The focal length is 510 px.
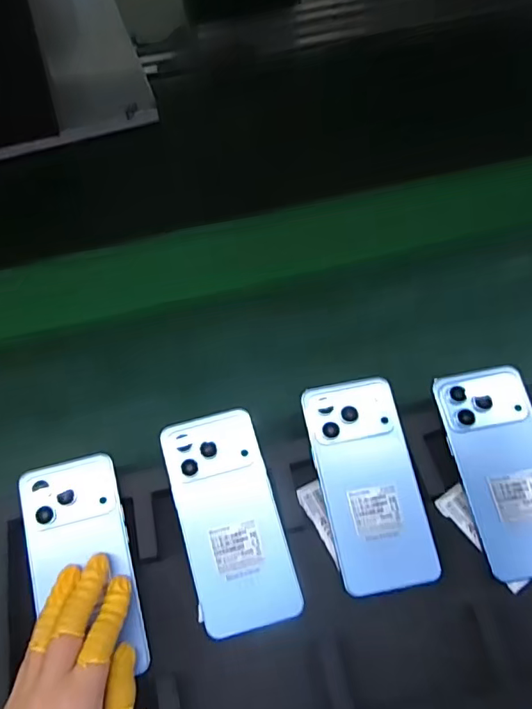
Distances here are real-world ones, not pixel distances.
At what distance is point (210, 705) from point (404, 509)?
0.658 feet

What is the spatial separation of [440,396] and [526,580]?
151mm

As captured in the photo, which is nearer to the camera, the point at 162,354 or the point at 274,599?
the point at 274,599

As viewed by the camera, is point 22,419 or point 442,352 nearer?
point 22,419

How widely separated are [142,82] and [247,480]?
1.819 ft

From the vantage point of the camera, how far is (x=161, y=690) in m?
0.34

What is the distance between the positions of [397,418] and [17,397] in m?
0.35

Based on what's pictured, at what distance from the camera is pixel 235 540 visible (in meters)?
0.39

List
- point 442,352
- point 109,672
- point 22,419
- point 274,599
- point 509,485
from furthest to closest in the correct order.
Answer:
point 442,352 > point 22,419 > point 509,485 > point 274,599 > point 109,672

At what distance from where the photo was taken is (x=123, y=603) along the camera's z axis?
34.5 cm

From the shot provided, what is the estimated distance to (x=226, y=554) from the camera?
1.250 feet

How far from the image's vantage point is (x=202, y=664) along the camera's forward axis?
34.8cm

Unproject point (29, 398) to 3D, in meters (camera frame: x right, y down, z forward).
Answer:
(-0.231, 0.043, 0.473)

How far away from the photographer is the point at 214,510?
391mm

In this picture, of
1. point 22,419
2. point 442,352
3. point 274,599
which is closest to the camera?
point 274,599

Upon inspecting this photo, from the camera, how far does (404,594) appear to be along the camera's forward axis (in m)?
0.38

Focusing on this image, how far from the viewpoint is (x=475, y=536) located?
1.333 feet

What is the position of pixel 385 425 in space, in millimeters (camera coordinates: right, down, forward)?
(97, 59, 422)

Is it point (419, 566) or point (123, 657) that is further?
point (419, 566)

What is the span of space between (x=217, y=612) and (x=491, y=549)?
0.22 m

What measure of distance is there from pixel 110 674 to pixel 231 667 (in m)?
0.09

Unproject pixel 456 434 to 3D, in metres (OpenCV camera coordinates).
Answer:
(0.155, 0.066, 0.426)

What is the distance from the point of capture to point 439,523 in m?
0.41
